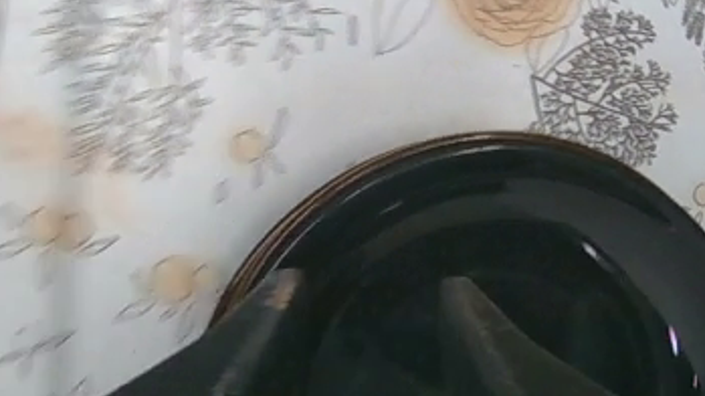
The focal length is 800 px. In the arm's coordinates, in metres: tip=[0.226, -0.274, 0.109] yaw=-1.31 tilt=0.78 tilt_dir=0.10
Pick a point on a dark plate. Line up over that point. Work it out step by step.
Dark plate: pixel (580, 249)
Going straight down, the gripper lands at: (344, 251)
Offset right in the picture ~ 0.063 m
Offset up in the picture ~ -0.002 m
Picture right, in the arm's axes = (cos(yaw), sin(yaw)) = (cos(-1.31), sin(-1.31)) = (0.258, -0.966)
Picture up, in the arm's axes = (-sin(yaw), cos(yaw)) = (0.966, 0.258)
Move = offset right * picture right + offset up * picture up = 0.063 * (0.258, -0.966) + (-0.002) * (0.966, 0.258) = (0.014, -0.061) m
New position = tip + move = (0.226, -0.274) + (0.014, -0.061) = (0.240, -0.335) m
Length of the move = sqrt(0.014**2 + (-0.061)**2) = 0.063 m
Lined up to begin with (within 0.02 m)? 0.063 >= 0.02, so no
